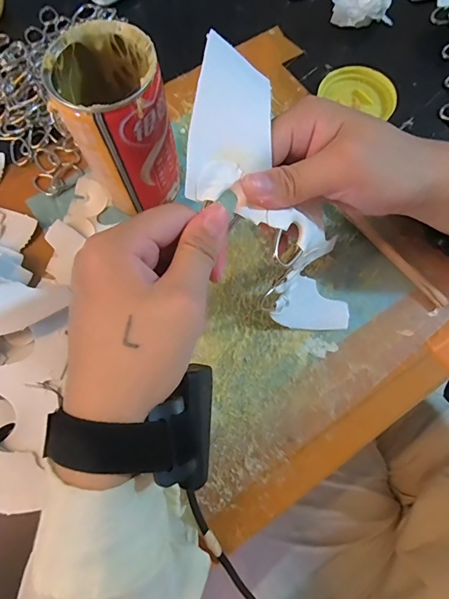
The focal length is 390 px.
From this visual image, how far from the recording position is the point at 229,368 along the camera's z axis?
284 mm

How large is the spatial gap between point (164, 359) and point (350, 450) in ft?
0.562

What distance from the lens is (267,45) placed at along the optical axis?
37.1 cm

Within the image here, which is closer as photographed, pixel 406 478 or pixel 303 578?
pixel 303 578

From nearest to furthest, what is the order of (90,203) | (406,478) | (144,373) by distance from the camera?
(144,373)
(90,203)
(406,478)

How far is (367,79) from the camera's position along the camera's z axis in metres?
0.351

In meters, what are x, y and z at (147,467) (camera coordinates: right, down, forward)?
(-0.034, 0.073, 0.170)

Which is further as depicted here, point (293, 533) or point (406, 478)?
point (406, 478)

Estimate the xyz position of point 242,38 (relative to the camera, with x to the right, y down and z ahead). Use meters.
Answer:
(0.017, -0.253, 0.377)

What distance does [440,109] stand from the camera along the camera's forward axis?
0.340 metres

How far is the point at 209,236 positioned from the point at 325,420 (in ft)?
0.535

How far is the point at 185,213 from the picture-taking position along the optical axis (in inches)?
7.72

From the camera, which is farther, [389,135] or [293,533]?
[293,533]

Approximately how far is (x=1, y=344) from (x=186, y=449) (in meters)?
0.188

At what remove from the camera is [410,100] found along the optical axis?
345 millimetres

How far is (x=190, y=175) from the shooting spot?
19.4 centimetres

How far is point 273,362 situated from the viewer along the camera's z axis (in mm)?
285

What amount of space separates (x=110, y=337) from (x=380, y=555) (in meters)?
0.349

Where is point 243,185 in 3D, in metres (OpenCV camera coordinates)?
(0.010, -0.057, 0.196)

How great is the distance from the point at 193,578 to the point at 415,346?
8.20 inches

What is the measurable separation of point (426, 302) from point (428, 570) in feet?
0.726

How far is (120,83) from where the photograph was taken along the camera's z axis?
0.270m

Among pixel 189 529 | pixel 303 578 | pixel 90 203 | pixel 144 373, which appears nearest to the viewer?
pixel 144 373
